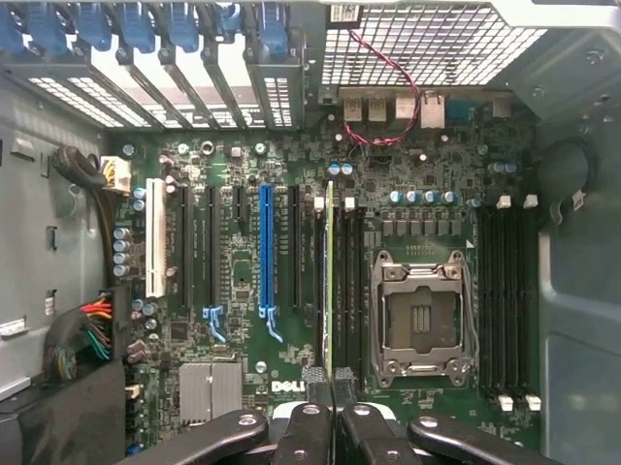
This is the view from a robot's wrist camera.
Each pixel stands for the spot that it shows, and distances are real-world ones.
Pixel (276, 311) and pixel (501, 36) are 224 mm apart.
Given pixel (501, 36) and pixel (276, 311), the farther one from the lens is pixel (276, 311).
The estimated depth of the green motherboard at (244, 281) from the camera is 292 mm.
From the viewpoint of this photo, the bare processor socket at (422, 314) is 290 mm away.
Looking through the camera, pixel (235, 157) is about 294 mm away.
From the lens, pixel (290, 350) is about 291 mm away.
Of pixel (527, 152) and pixel (191, 449), the one nearer the lens is pixel (191, 449).
